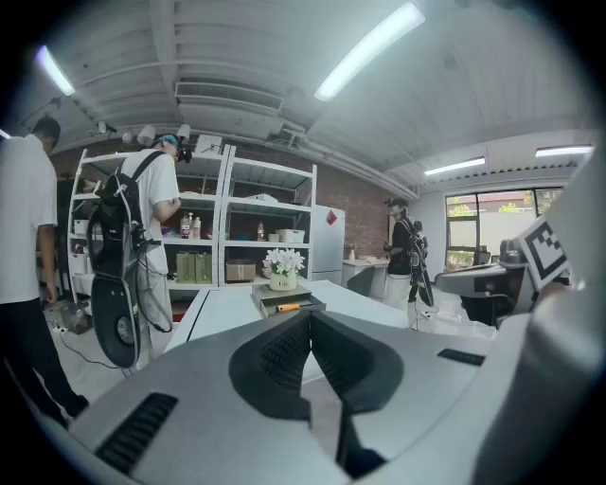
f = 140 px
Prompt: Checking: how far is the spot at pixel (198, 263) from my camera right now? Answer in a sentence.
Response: The camera sees the spot at pixel (198, 263) at a depth of 1.16 m.

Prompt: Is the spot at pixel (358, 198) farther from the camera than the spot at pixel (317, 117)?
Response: Yep.

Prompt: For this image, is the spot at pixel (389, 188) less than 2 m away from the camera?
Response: Nope.

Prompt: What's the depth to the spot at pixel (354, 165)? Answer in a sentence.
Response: The spot at pixel (354, 165) lies at roughly 2.41 m from the camera.

